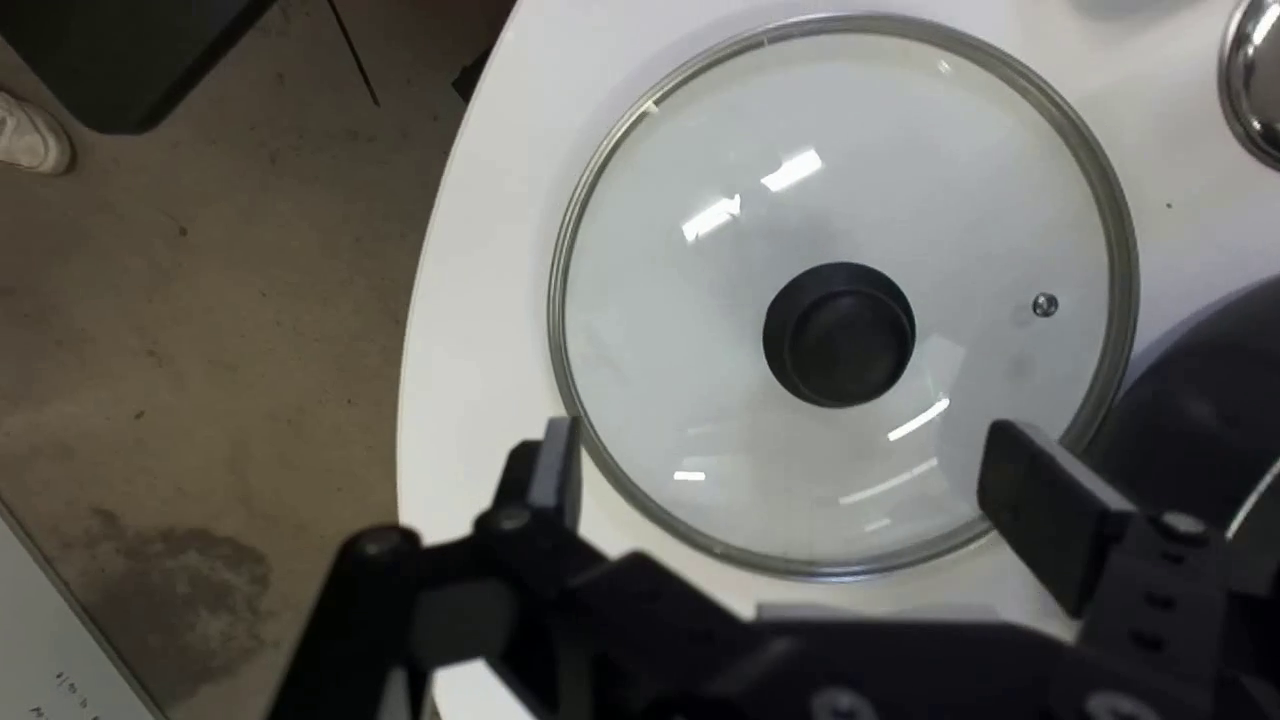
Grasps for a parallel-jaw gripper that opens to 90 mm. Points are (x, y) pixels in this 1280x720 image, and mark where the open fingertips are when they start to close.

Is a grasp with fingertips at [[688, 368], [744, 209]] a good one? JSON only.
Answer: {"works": false, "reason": "misses"}

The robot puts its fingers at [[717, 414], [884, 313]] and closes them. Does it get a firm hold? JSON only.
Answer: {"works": false, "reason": "finger_hits_object"}

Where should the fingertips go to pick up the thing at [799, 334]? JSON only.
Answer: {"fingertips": [[746, 378], [920, 274]]}

